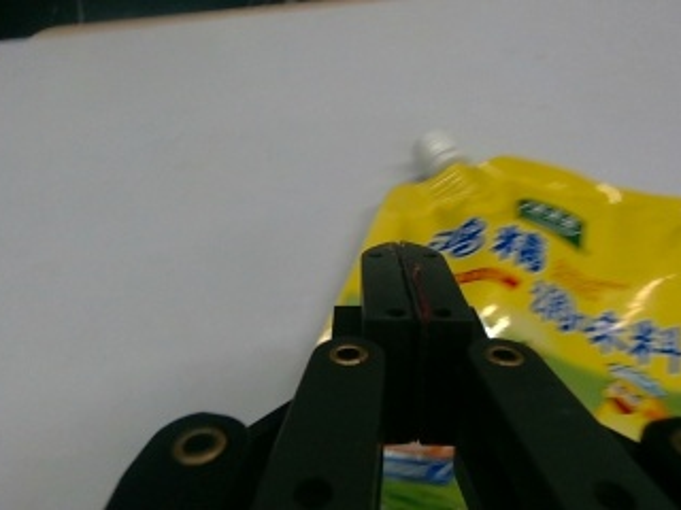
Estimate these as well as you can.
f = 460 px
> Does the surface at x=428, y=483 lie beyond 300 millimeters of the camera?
No
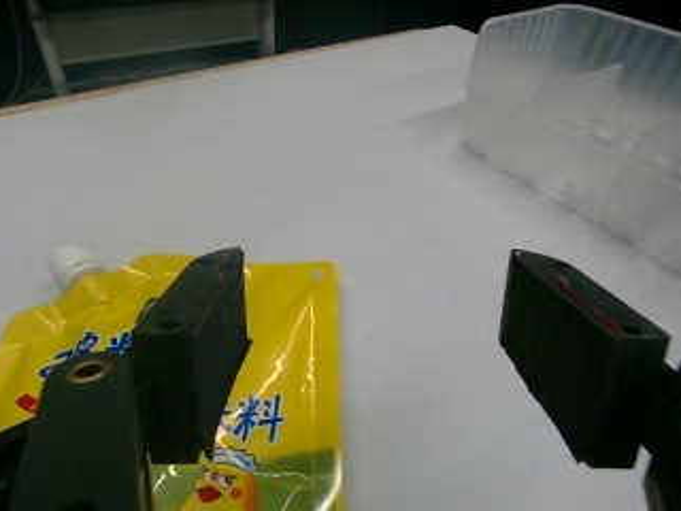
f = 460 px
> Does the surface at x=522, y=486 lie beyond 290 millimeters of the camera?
No
